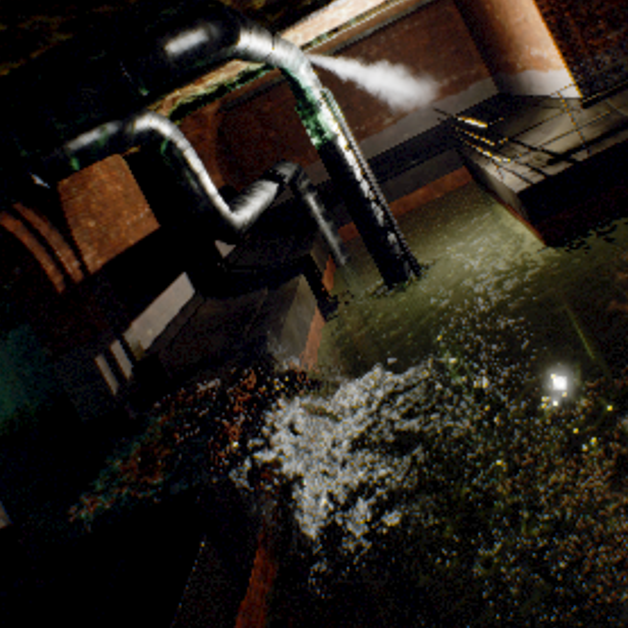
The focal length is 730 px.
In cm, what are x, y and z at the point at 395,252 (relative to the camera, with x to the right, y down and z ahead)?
(179, -143, 1603)

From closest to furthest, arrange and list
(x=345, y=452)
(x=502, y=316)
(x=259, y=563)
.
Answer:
(x=259, y=563)
(x=345, y=452)
(x=502, y=316)

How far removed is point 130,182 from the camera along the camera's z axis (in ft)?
49.9

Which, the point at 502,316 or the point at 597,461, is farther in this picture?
the point at 502,316

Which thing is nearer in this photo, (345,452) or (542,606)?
(542,606)

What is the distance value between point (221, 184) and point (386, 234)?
709 centimetres

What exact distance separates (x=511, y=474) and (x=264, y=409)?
683cm

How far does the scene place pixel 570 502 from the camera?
13583 millimetres

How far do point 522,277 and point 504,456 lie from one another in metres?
7.73

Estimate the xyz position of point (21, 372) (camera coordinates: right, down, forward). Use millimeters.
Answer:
(-4781, 864, 12256)

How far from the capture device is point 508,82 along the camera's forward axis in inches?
841

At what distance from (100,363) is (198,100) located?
6.78 m

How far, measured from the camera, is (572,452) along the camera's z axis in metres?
14.6

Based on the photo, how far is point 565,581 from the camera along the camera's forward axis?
40.5 feet

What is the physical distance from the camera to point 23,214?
34.7 feet

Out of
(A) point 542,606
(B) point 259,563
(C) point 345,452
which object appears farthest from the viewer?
(C) point 345,452

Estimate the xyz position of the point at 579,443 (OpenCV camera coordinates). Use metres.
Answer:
(4.97, 2.27, 14.51)

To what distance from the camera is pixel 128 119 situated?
8860 mm

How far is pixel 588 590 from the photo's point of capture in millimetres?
11948

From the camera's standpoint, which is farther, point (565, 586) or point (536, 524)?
point (536, 524)

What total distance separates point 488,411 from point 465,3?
1252 centimetres

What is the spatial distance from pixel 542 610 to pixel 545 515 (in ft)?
6.96

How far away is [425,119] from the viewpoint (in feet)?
80.9
